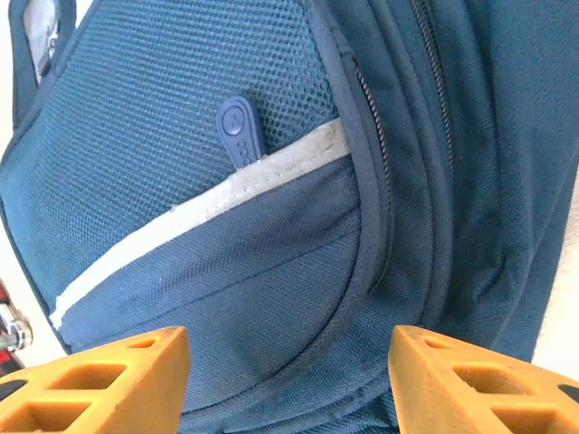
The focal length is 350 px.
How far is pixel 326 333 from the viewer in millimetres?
102

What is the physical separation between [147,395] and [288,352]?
0.046 m

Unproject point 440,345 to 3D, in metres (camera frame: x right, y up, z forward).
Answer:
(0.034, -0.030, 0.081)

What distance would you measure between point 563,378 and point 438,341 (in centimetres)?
2.3

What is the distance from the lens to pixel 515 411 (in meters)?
0.059

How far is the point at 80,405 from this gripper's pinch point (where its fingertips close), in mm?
50

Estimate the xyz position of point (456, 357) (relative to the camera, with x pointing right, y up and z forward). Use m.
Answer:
(0.034, -0.030, 0.073)

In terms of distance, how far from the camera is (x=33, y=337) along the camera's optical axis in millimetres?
432

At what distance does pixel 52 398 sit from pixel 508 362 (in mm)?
86

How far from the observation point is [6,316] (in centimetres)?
45.7

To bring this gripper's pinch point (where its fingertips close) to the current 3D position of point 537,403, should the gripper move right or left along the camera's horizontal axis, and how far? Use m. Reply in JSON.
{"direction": "right", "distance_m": 0.040}

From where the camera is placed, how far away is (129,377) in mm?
66

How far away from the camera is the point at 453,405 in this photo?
0.197 ft

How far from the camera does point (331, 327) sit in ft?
0.334

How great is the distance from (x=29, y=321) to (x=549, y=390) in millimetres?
541

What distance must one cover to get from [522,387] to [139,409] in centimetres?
7.2

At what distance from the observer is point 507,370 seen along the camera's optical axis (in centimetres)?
6.9

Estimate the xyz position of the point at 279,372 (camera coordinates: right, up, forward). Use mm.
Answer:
(-4, -48, 107)

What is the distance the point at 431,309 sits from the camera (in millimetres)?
111
